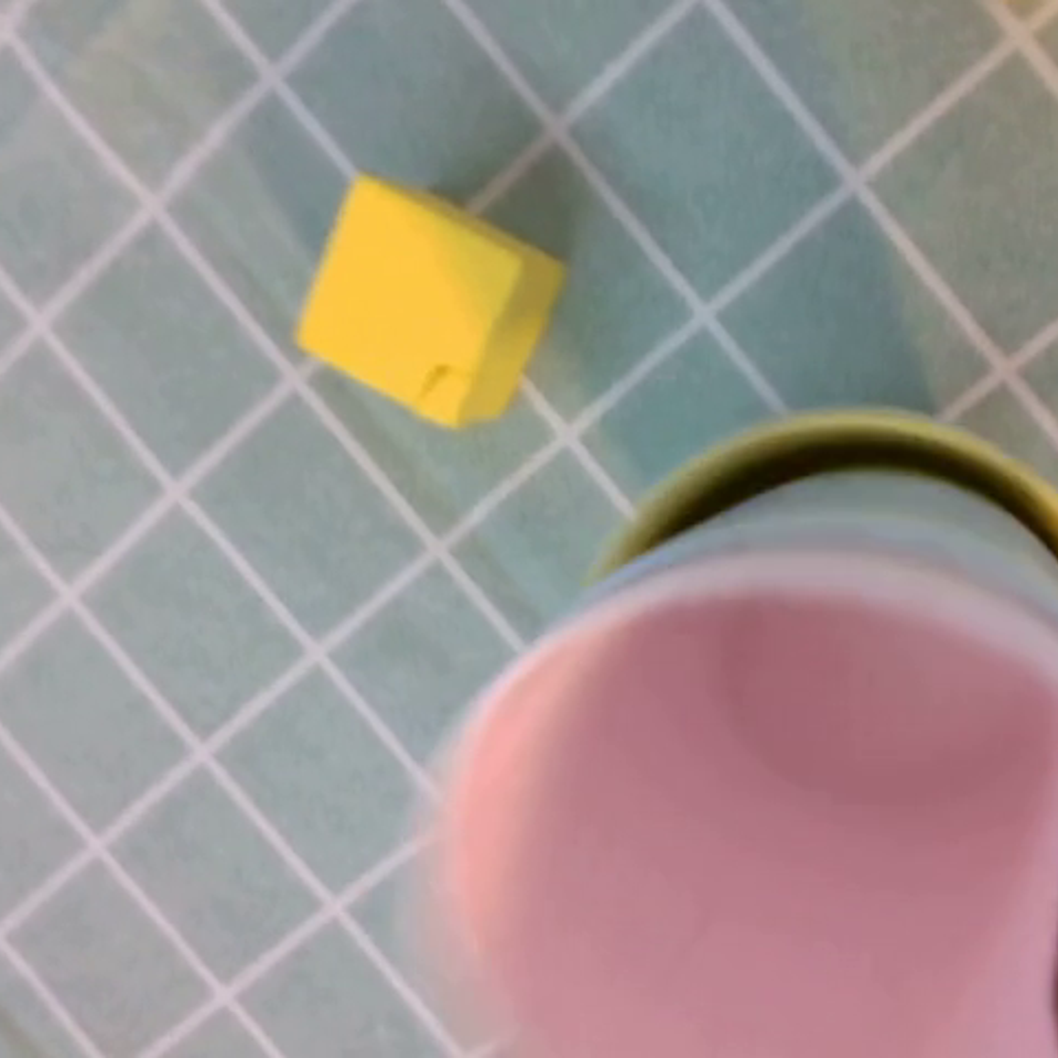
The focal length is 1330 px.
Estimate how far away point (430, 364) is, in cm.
27.4
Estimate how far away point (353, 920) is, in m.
0.347
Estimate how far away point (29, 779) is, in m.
0.356
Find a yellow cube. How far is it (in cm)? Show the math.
Pixel: (428, 307)
Edges: (325, 254), (530, 356)
Apparent span = sqrt((530 - 325)^2 + (356 - 254)^2) = 229 px
Physical span: about 4.9 cm
Distance from the camera = focal length * physical span / apparent span = 1330 * 4.9 / 229 = 28.5 cm
